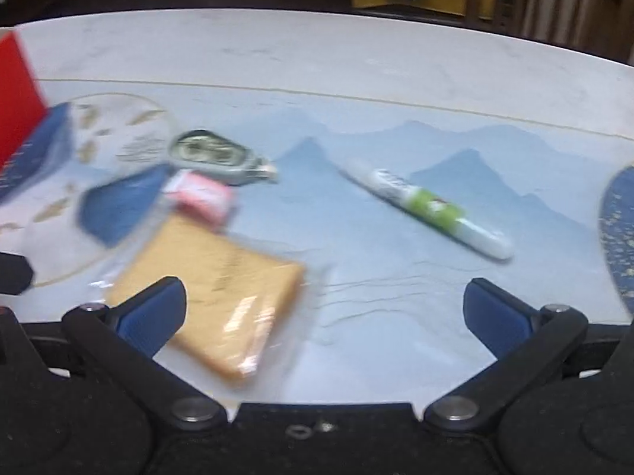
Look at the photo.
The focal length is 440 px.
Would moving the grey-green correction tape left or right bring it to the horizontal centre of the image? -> right
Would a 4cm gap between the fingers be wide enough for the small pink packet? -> Yes
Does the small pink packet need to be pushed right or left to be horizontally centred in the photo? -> right
